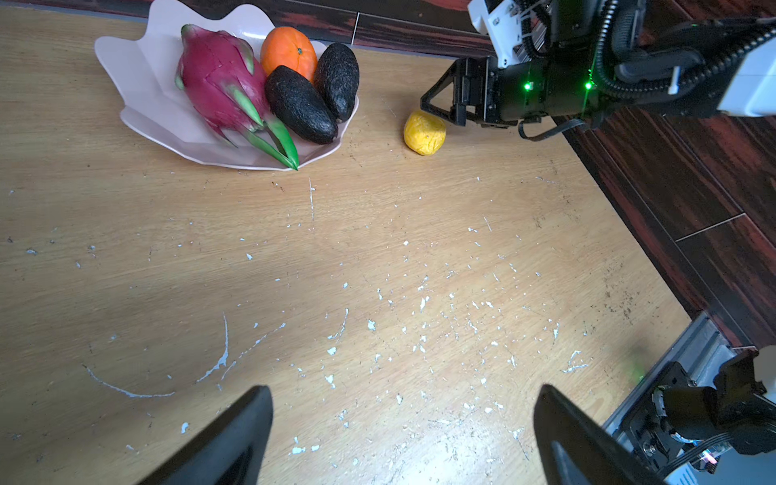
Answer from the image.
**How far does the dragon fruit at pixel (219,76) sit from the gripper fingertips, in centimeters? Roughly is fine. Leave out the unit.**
31

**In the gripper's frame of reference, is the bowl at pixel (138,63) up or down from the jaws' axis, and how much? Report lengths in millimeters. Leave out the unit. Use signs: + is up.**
117

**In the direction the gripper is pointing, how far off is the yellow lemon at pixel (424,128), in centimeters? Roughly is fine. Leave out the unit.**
38

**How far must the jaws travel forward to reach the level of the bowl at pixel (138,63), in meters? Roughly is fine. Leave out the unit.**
0.26

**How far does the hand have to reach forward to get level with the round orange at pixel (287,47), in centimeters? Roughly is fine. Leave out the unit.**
30

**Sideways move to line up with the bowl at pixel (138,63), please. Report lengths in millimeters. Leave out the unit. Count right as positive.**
-259

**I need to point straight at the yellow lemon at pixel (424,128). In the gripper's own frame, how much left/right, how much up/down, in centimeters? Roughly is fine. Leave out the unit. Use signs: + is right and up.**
5, 5

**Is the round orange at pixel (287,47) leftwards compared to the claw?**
Yes

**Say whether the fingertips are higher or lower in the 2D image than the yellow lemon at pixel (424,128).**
Lower

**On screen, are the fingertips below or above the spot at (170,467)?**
Above

